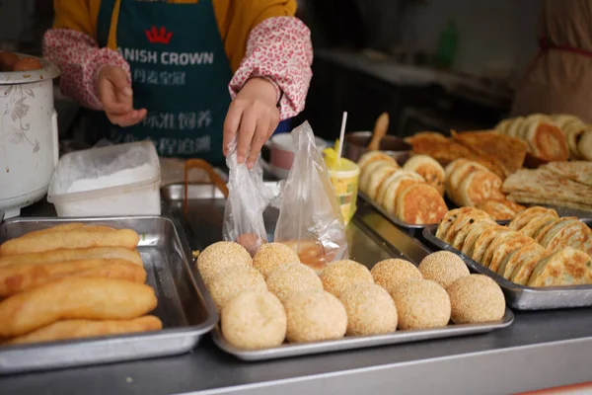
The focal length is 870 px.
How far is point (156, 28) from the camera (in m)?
1.626
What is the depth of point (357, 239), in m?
1.367
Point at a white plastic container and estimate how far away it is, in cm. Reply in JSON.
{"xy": [108, 182], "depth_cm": 124.4}
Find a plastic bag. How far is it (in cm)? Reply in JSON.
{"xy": [310, 207], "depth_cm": 124.8}
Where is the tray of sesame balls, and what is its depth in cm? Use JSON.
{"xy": [332, 292], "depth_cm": 108.4}
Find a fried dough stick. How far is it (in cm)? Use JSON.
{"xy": [87, 329], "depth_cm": 95.4}
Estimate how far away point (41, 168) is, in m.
1.246
